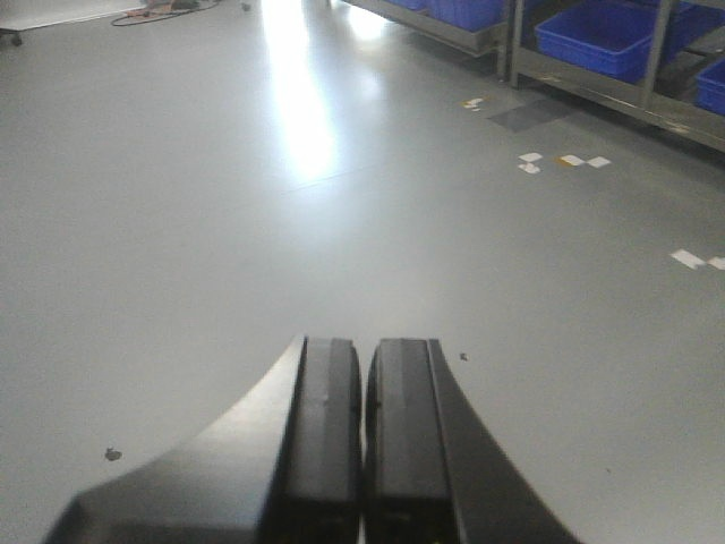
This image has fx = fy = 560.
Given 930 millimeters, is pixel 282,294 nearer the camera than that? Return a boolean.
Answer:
False
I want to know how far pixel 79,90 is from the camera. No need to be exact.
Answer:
About 301 centimeters.
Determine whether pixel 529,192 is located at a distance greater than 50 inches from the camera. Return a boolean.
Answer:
True
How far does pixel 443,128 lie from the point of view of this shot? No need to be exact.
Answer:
Estimated at 220 centimeters.
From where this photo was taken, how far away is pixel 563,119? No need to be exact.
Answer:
215 centimeters, roughly.
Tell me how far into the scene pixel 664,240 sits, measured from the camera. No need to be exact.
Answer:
It's about 151 centimeters away.
